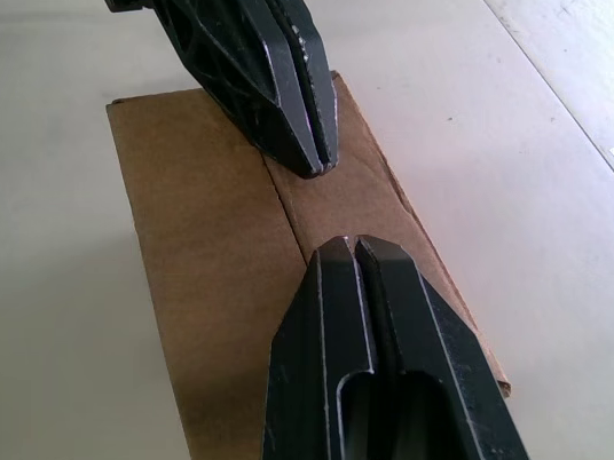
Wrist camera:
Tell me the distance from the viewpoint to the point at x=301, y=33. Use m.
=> 0.10 meters
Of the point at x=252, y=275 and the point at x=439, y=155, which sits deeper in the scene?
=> the point at x=439, y=155
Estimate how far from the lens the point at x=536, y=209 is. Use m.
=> 0.19 meters
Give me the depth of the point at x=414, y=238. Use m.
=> 0.11 meters
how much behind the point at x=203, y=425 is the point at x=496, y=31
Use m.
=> 0.16 meters
